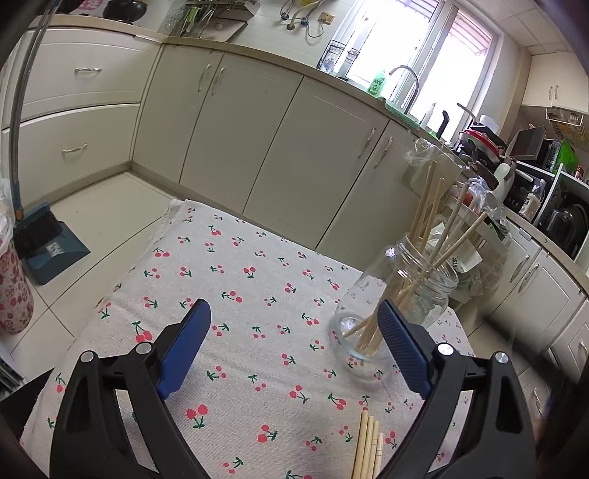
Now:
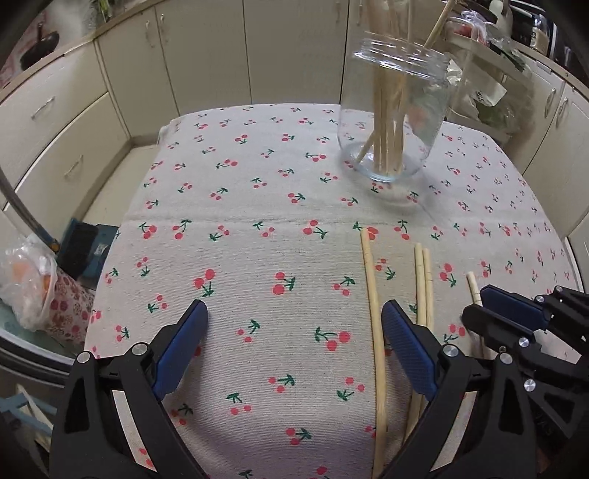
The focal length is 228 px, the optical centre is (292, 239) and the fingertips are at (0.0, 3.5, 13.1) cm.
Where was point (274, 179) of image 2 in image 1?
[272, 334]
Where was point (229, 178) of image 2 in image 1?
[231, 314]
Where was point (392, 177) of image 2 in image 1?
[367, 356]
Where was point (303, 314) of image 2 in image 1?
[279, 460]
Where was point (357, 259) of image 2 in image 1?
[326, 424]
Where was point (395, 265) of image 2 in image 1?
[353, 431]
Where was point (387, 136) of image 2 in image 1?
[379, 322]
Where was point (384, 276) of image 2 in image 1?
[343, 439]
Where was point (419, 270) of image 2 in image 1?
[368, 436]
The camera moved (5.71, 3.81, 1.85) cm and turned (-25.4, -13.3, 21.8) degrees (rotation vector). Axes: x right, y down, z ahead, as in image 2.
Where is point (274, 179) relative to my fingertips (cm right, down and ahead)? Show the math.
Same point in image 1: (272, 334)
Lens distortion: small
With the camera's turn undone = (272, 334) rotated by (25.4, 13.3, -21.8) degrees = (340, 221)
Disparity in x = 340 - 274 = 66 px
Pixels from centre = 340 - 292 = 48 px
Depth = (focal length * move right - pixels from centre * move ahead) / disparity = (228 * 5.71 - 48 * 1.85) / 66 = (1301.88 - 88.8) / 66 = 1213.08 / 66 = 18.4 cm
Right of the camera ~ -1.6 cm
Down from the camera ~ -5.0 cm
Offset = (right, down, depth) - fingertips = (-1.6, -5.0, 18.4) - (0.0, 3.5, 13.1) = (-1.6, -8.5, 5.3) cm
Between the fingers? no
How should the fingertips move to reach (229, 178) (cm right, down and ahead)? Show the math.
Same point in image 1: (231, 314)
Lens distortion: small
With the camera's turn undone = (231, 314) rotated by (25.4, 13.3, -21.8) degrees = (298, 218)
Disparity in x = 298 - 229 = 69 px
Pixels from centre = 298 - 292 = 6 px
Depth = (focal length * move right - pixels from centre * move ahead) / disparity = (228 * 5.71 - 6 * 1.85) / 69 = (1301.88 - 11.1) / 69 = 1290.78 / 69 = 18.7 cm
Right of the camera ~ -5.5 cm
Down from the camera ~ -5.4 cm
Offset = (right, down, depth) - fingertips = (-5.5, -5.4, 18.7) - (0.0, 3.5, 13.1) = (-5.5, -8.9, 5.6) cm
Between the fingers? no
